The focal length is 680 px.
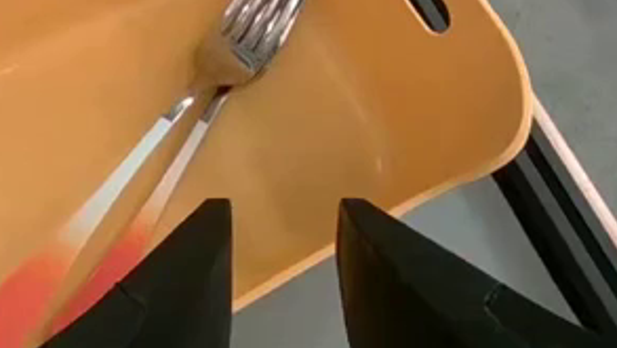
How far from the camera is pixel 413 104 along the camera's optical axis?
0.260 metres

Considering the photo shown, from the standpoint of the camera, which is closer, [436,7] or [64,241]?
[64,241]

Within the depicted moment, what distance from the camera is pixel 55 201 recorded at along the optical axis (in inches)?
9.50

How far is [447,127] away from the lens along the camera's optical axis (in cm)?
24.5

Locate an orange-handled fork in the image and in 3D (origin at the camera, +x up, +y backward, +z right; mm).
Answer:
(253, 30), at (57, -267, -22)

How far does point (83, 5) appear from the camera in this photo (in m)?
0.253

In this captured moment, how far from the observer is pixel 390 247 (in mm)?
91

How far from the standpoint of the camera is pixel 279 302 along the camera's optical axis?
25.5 cm

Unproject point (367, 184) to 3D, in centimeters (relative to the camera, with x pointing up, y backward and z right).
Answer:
(-0.4, -27.3, 2.2)

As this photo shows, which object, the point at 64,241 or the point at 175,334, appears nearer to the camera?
the point at 175,334

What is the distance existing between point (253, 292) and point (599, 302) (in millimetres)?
146

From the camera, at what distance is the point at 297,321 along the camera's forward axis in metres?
0.255

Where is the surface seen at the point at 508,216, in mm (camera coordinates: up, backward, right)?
(-16, -288, 80)

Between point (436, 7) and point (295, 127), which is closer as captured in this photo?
point (436, 7)

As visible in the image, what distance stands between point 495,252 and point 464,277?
0.679ft

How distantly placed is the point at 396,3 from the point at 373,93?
42 millimetres

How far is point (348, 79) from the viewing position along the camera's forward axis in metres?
0.283

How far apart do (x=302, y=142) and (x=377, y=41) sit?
4.9cm
